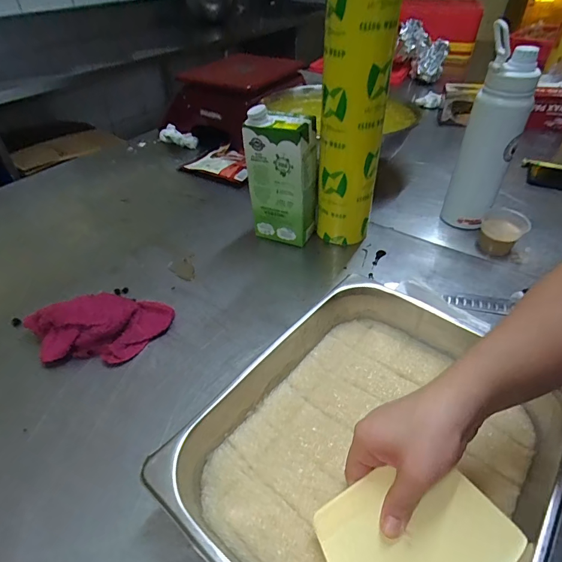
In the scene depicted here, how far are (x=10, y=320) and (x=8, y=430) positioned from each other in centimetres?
17.2

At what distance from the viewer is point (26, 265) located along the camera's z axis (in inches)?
23.64

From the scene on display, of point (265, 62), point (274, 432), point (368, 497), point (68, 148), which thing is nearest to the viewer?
point (368, 497)

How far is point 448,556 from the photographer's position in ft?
0.896

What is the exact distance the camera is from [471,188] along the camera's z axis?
0.776 m

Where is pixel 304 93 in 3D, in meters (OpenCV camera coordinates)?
(0.053, -0.432, 0.878)

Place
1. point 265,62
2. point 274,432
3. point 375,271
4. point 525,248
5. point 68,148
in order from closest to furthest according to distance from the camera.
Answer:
point 274,432
point 375,271
point 525,248
point 265,62
point 68,148

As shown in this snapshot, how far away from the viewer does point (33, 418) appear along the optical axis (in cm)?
41.8

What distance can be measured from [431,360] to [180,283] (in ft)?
1.204

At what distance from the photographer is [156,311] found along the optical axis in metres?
0.519

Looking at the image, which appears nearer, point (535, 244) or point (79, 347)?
point (79, 347)

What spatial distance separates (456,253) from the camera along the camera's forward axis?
2.086ft

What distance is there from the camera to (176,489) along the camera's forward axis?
11.43 inches

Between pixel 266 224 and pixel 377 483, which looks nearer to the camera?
pixel 377 483

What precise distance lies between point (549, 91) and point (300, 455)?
132.5 centimetres

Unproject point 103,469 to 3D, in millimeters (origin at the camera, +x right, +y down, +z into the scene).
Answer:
(-176, 187, 377)

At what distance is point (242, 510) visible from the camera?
32.2 centimetres

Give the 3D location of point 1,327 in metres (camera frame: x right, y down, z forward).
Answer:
(-0.375, 0.062, 0.511)

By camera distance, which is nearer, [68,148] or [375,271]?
[375,271]

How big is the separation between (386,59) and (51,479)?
0.585 metres

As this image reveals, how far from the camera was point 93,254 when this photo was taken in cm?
62.9

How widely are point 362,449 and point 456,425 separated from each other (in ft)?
0.239

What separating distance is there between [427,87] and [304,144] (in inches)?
52.27
